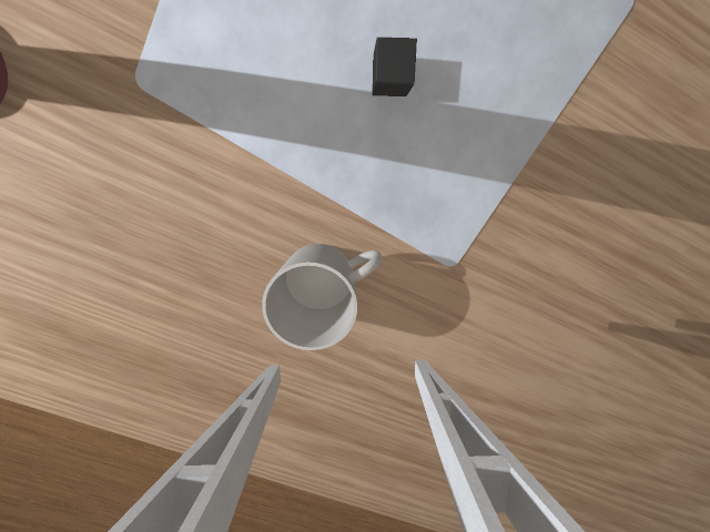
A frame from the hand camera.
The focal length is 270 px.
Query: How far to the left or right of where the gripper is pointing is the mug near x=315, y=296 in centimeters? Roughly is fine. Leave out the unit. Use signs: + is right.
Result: -4
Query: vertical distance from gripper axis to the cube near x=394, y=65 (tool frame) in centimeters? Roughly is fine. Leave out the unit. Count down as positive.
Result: -19
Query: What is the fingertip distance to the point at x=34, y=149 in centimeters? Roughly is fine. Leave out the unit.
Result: 41
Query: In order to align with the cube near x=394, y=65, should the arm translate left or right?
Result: right
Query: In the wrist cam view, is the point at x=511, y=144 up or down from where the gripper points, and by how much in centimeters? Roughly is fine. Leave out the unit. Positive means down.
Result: -13
